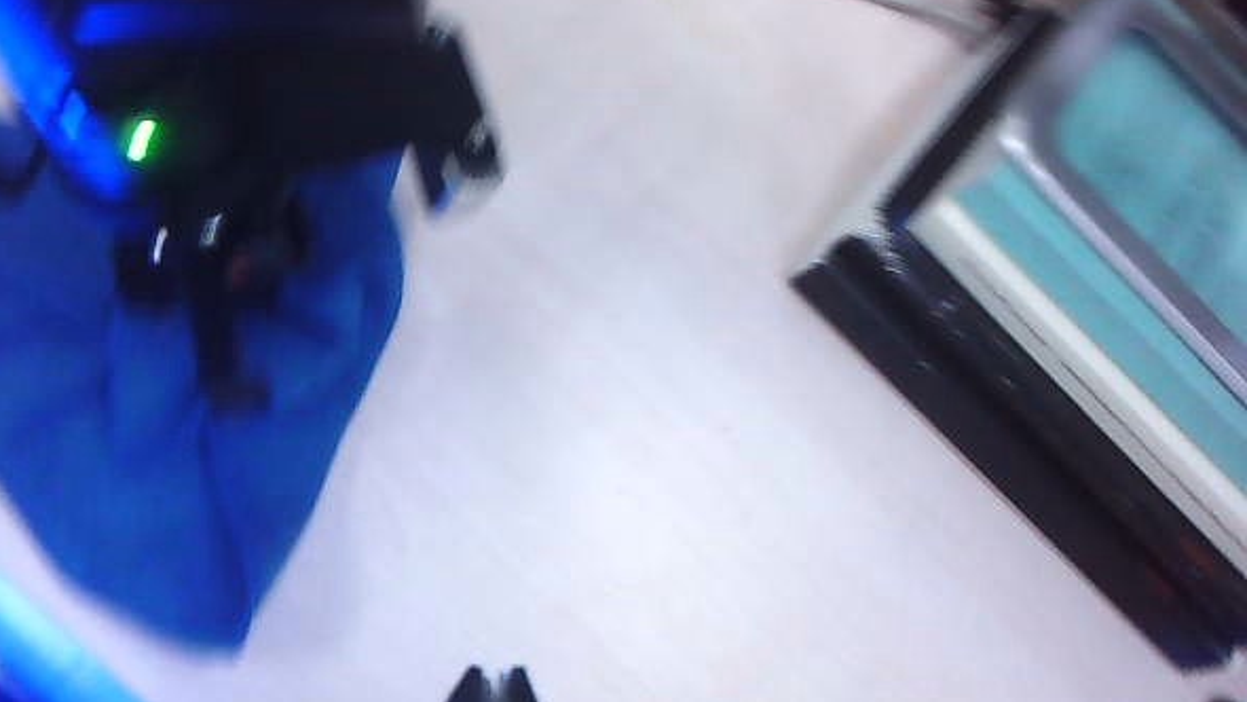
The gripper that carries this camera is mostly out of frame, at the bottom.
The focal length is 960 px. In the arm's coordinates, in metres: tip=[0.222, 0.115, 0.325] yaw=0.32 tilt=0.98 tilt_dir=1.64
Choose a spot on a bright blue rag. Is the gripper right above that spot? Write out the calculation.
Bright blue rag: at (170, 504)
Spot straight below the gripper: (287, 686)
Error right in the image ~ -0.050 m
Error up in the image ~ 0.061 m
Image right, in the arm's axes = (cos(yaw), sin(yaw)) = (cos(0.32), sin(0.32)) = (0.949, 0.315)
Image up, in the arm's axes = (-sin(yaw), cos(yaw)) = (-0.315, 0.949)
Move = error right * image right + error up * image up = -0.050 * (0.949, 0.315) + 0.061 * (-0.315, 0.949) = (-0.067, 0.042) m
New position = tip + move = (0.222, 0.115) + (-0.067, 0.042) = (0.155, 0.157) m
Distance to move = sqrt((-0.067)**2 + 0.042**2) = 0.079 m
Lined up (within 0.02 m)? 0.079 >= 0.02, so no
